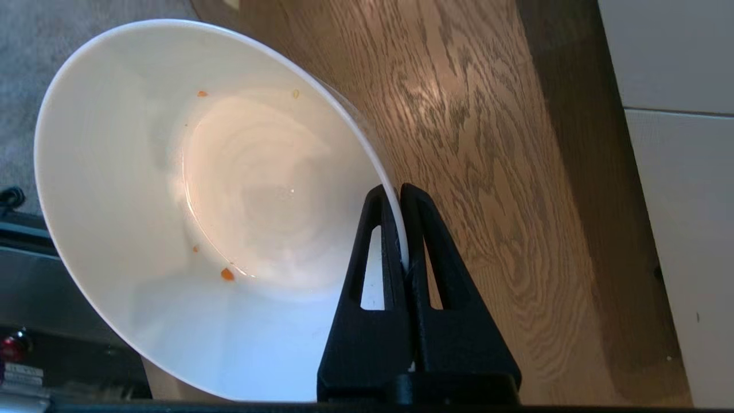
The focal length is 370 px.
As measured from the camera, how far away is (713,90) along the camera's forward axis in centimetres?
33.6

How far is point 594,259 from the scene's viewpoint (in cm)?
64.9

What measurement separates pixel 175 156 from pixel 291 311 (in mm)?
95

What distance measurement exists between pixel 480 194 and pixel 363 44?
11.76 inches

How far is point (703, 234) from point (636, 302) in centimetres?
30.5

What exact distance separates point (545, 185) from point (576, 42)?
21.7cm

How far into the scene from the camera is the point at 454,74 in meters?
0.55

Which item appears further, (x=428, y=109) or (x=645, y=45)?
(x=428, y=109)

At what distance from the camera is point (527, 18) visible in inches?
20.91

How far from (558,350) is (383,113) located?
0.56 meters

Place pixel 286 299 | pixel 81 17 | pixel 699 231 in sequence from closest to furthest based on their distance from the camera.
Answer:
pixel 286 299 < pixel 699 231 < pixel 81 17

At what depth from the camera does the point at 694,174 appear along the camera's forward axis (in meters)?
0.40

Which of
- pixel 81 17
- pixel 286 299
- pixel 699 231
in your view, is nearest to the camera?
pixel 286 299

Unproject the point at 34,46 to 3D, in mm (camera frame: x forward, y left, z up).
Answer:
(525, 475, 232)

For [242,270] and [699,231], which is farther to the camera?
[699,231]

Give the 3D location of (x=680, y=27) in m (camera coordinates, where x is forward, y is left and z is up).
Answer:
(0.340, -0.289, 0.168)

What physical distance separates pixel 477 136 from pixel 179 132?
49.1 cm

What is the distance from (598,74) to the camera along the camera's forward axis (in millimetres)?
555

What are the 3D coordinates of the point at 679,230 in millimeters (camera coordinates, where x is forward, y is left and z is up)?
(462, -390, -26)

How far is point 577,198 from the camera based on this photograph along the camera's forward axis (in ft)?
2.03

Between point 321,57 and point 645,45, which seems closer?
point 645,45

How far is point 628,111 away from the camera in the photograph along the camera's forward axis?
459 millimetres

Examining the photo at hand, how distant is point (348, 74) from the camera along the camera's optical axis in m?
0.55
